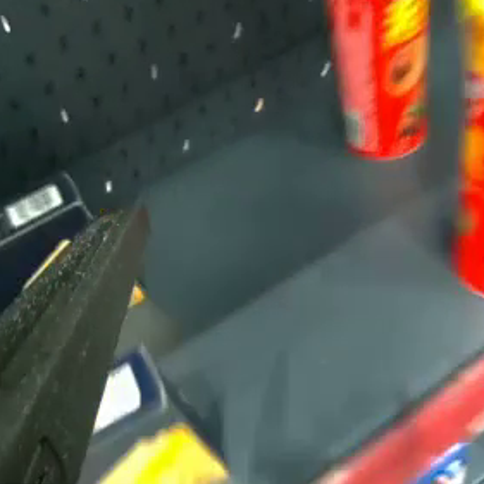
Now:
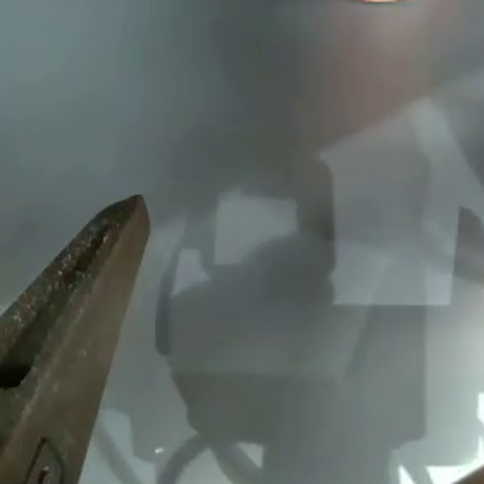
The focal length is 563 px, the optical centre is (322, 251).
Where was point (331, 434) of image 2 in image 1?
[407, 339]
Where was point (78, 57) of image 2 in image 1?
[250, 205]
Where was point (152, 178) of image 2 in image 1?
[297, 248]
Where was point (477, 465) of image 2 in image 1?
[482, 342]
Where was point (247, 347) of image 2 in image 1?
[358, 310]
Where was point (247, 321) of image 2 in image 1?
[355, 299]
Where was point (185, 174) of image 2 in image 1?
[312, 244]
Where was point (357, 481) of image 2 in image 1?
[424, 357]
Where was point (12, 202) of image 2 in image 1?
[230, 269]
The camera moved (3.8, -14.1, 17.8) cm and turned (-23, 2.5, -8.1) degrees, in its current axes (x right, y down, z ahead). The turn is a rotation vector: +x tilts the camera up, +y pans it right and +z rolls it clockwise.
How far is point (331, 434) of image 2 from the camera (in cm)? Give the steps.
Same point in image 1: (407, 339)
Lens distortion: small
Without the rotation = (407, 339) rotated by (23, -2.5, 8.1) degrees = (386, 120)
Shift in y = 120 - 434 = -314 px
Pixels from centre = 120 - 251 = -131 px
Depth = (focal length × move down - pixels from centre × move ahead) / shift = (563 × (-14.1) - (-131) × 17.8) / (-314) = (-7938.3 - (-2331.8)) / (-314) = -5606.5 / (-314) = 17.9 cm
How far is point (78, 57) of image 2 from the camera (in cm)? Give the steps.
Same point in image 1: (250, 205)
Lens distortion: small
Without the rotation = (250, 205) rotated by (23, -2.5, 8.1) degrees = (239, -58)
Shift in x = 239 - 78 = 161 px
Pixels from centre = 239 - 322 = -83 px
Depth = (focal length × move right - pixels from centre × move ahead) / shift = (563 × 3.8 - (-83) × 17.8) / 161 = (2139.4 - (-1477.4)) / 161 = 3616.8 / 161 = 22.5 cm
